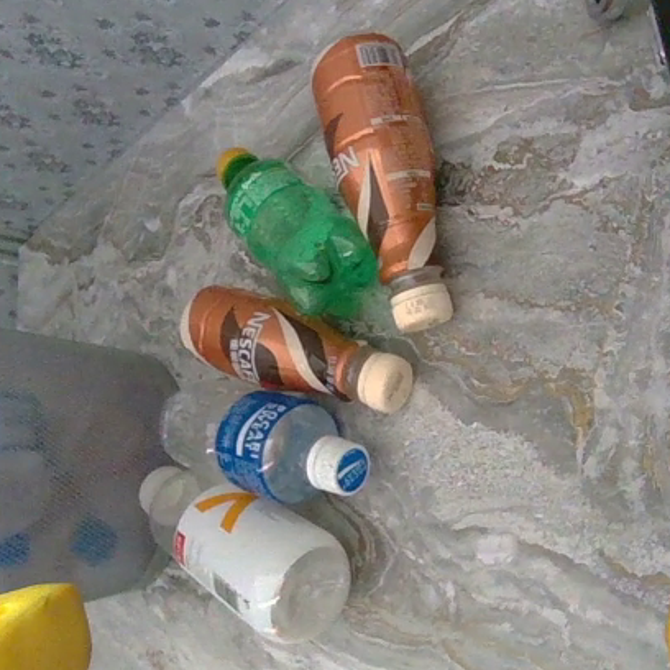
Prompt: Trimming the image upward from its lower edge, which of the blue-label bottle located at (275, 447) or the brown bottle located at (279, 344) is the first to be trimmed off?
Response: the blue-label bottle

Prompt: Which side of the orange bottle located at (378, 155) needs a block so the white bottle located at (247, 557) can't slide sideways into it, left or right, from the camera's view?
Response: left

Prompt: If I nudge the blue-label bottle located at (275, 447) closer to the orange bottle located at (378, 155), which way does it travel in the photo, right or left?
Response: right

